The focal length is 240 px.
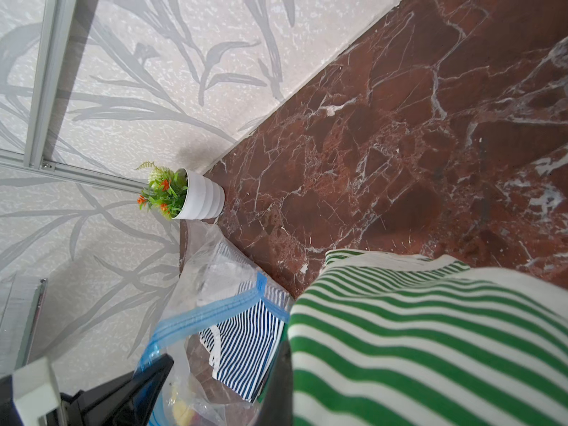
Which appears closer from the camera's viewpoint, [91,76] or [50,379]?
[50,379]

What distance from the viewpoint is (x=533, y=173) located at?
0.822 ft

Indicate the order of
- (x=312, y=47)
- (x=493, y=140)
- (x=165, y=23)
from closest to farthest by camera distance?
(x=493, y=140) < (x=165, y=23) < (x=312, y=47)

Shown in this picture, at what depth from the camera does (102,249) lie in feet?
2.54

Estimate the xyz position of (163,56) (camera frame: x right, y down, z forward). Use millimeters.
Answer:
(-238, -289, 490)

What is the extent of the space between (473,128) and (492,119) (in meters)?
0.02

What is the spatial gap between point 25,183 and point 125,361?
545 millimetres

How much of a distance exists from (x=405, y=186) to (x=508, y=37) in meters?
0.21

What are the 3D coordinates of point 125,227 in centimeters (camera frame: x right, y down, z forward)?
(-52.8, 4.6, 83.4)

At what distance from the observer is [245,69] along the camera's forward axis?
530mm

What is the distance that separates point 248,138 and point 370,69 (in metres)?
0.35

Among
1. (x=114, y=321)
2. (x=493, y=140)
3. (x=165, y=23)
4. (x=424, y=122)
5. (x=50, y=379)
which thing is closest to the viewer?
(x=50, y=379)

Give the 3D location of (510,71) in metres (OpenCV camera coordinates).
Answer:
(0.278, -0.161, 0.278)

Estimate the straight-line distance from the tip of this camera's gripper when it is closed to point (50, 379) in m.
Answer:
0.23

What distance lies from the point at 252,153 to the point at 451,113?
1.471 feet

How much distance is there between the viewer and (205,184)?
25.35 inches

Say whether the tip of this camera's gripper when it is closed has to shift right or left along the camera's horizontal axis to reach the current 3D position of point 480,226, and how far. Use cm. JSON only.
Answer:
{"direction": "right", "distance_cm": 23.3}

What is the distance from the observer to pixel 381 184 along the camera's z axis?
373mm

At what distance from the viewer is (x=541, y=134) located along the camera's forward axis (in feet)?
0.82

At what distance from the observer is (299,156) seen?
1.679 feet

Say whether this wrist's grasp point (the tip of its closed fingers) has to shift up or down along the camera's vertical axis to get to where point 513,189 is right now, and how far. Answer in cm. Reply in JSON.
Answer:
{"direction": "up", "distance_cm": 7.7}

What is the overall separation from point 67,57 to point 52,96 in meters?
0.08

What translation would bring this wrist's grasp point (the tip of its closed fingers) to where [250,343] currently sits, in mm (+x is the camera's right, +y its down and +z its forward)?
(-70, 184, 372)

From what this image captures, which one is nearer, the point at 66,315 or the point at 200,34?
the point at 200,34

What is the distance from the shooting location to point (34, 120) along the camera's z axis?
0.55m

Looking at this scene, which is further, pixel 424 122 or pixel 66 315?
pixel 66 315

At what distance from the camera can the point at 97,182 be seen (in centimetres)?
80.0
